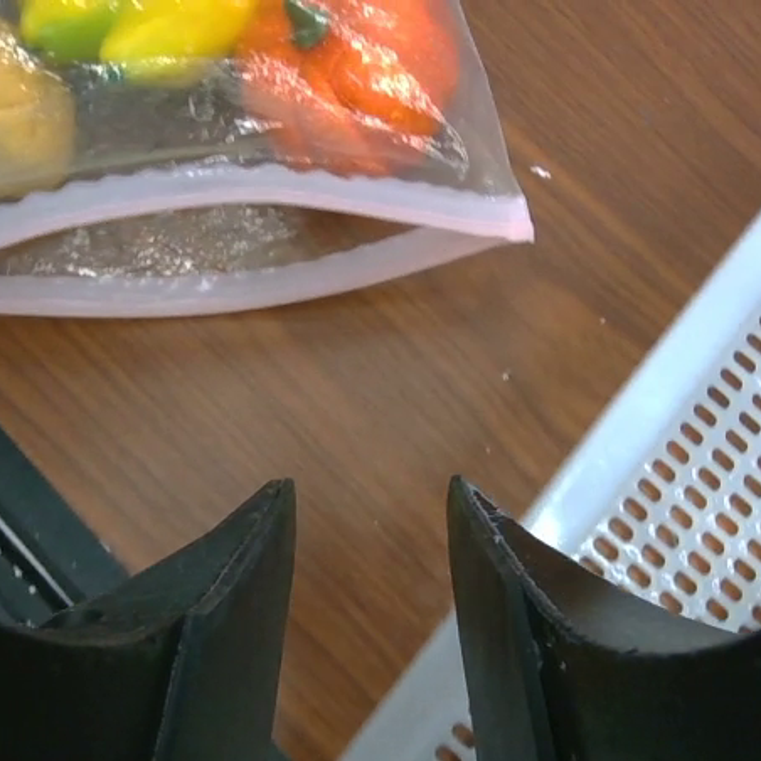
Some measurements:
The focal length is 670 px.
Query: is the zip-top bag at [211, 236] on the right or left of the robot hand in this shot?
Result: left
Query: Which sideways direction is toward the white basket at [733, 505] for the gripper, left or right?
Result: right
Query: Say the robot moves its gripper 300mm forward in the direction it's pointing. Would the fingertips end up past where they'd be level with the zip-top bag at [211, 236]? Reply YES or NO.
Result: YES
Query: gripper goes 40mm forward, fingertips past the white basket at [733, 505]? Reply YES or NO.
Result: NO
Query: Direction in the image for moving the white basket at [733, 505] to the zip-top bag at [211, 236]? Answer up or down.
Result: up
